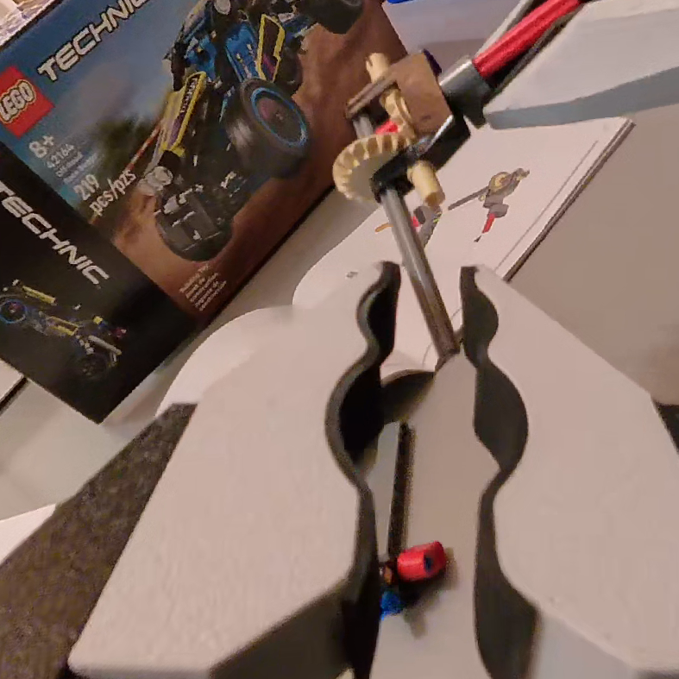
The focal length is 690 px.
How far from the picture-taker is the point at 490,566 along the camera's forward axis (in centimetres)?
7.5

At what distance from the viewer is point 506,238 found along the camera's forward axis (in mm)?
273

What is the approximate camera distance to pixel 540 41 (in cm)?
12.7

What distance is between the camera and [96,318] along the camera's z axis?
0.338 meters

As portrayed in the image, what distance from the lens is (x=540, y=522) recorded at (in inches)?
3.00

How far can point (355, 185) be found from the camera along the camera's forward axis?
14.9 centimetres
